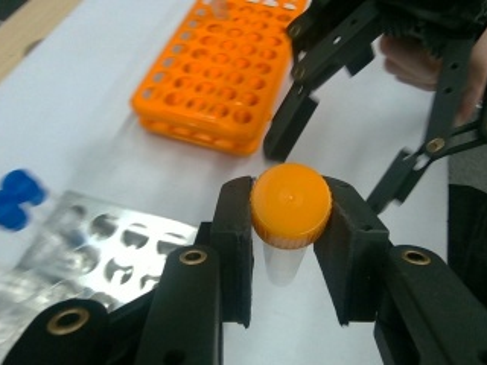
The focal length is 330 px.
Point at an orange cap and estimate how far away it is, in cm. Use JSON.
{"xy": [291, 201], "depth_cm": 9.0}
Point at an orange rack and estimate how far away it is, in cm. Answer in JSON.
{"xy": [203, 98], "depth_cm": 30.9}
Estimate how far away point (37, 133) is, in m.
0.341
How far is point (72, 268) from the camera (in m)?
0.201
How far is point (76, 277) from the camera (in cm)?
19.9
